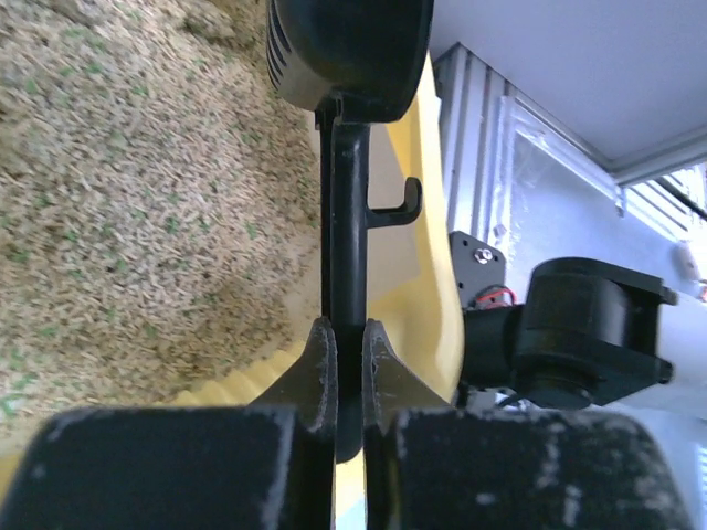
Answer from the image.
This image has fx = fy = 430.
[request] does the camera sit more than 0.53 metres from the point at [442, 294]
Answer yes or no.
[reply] No.
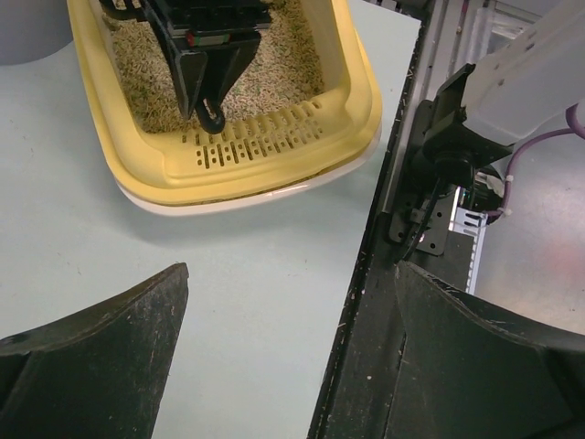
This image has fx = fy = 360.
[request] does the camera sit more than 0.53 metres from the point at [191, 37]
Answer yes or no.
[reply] No.
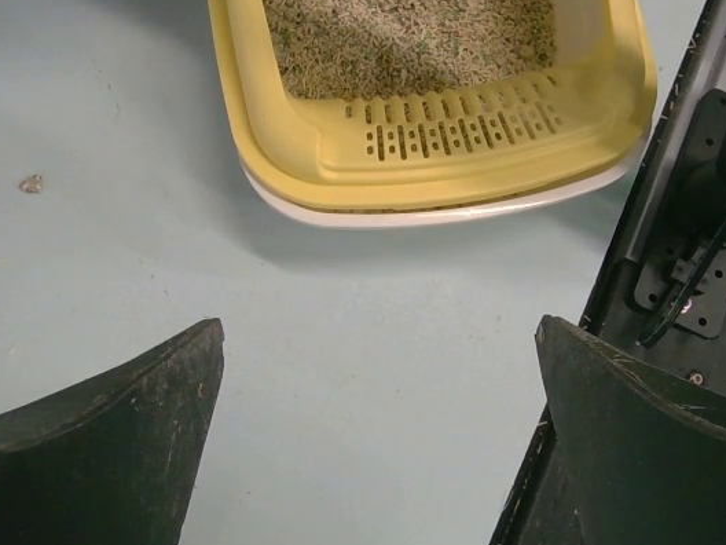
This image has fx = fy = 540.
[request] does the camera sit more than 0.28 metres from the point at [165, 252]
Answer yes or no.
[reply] Yes.
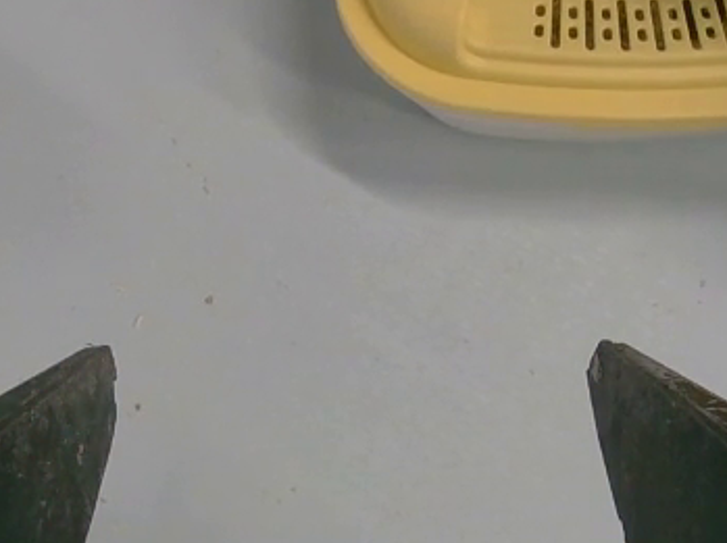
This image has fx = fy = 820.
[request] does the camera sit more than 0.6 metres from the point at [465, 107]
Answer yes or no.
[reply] No.
